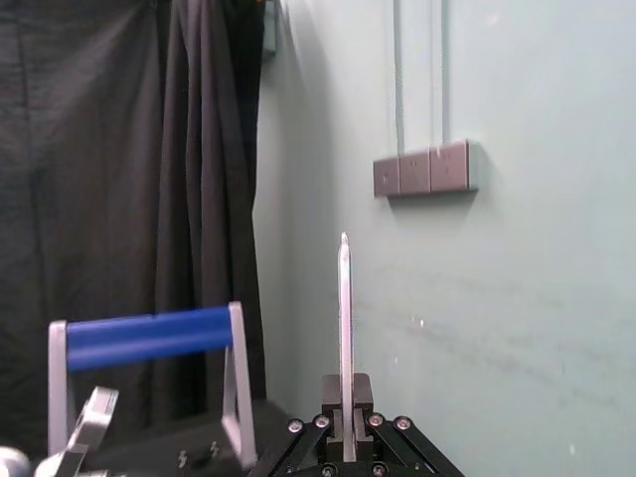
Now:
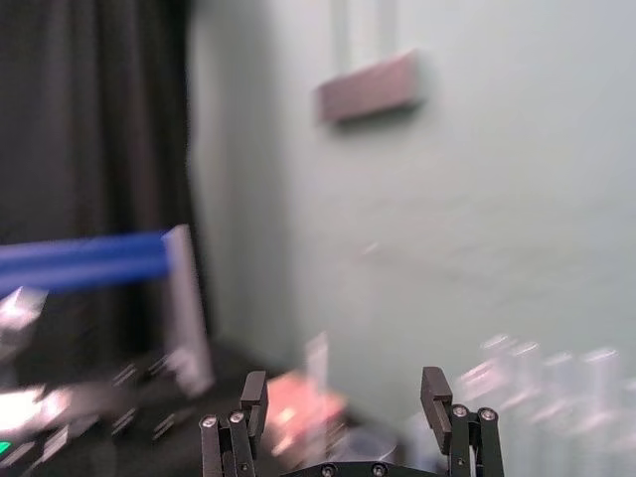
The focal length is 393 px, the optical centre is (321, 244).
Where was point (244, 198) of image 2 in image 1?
[298, 258]
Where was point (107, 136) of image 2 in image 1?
[177, 201]
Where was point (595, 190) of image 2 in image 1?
out of view
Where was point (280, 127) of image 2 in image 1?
[336, 196]
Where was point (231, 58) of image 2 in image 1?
[291, 127]
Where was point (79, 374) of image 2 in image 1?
[136, 434]
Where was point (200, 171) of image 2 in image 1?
[257, 227]
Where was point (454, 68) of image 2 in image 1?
[511, 158]
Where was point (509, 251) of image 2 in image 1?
[570, 349]
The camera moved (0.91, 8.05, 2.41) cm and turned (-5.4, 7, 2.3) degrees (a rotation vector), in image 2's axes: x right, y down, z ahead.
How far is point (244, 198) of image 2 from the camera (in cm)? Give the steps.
Same point in image 1: (298, 258)
Lens distortion: small
Without the rotation = (298, 258) rotated by (5.4, -7, -2.3) degrees = (249, 223)
Parallax in y = 223 - 198 = 25 px
Pixels from centre = 223 - 244 = -21 px
Depth = (focal length × move down - pixels from centre × move ahead) / parallax = (393 × 8.05 - (-21) × 2.41) / 25 = (3163.65 - (-50.61)) / 25 = 3214.26 / 25 = 128.6 cm
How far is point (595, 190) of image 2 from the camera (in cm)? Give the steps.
Same point in image 1: out of view, so can't triangulate
Estimated depth ≈ 54.7 cm
